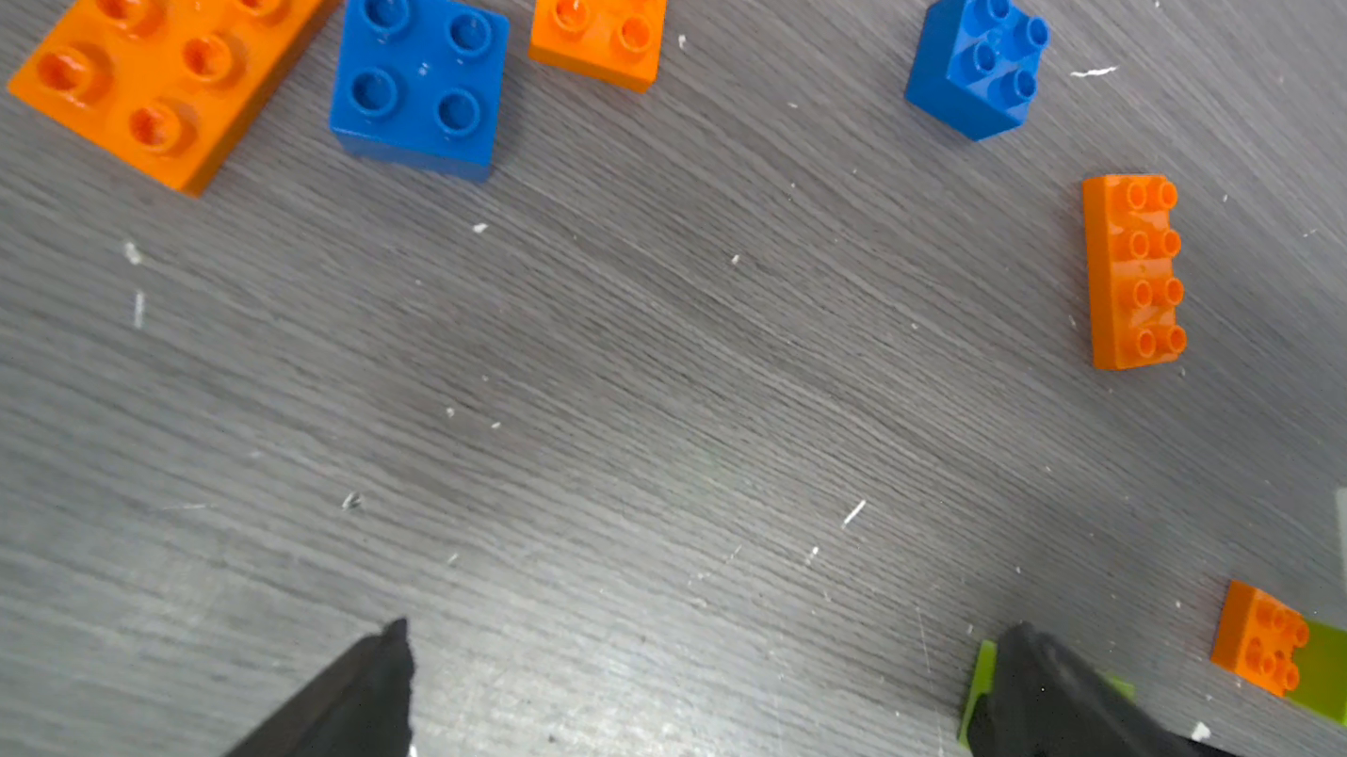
Q1. What's the span of the short orange brick near (1134, 271) along its longest direction?
[1] 38mm
[2] 61mm
A1. [2]

Q2. What's the z-distance of the blue square brick near (417, 76) from the camera?
[1] 131mm
[2] 51mm
[3] 81mm
A2. [1]

Q3. how far is the short orange brick near (1134, 271) from the wide orange brick near (184, 11) in real life
[1] 276mm
[2] 148mm
A3. [1]

